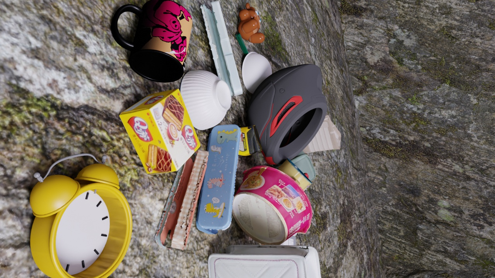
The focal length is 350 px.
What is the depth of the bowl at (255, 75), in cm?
93.0
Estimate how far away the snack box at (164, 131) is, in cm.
54.6
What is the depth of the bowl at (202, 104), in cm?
68.7
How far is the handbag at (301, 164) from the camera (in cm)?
101.6
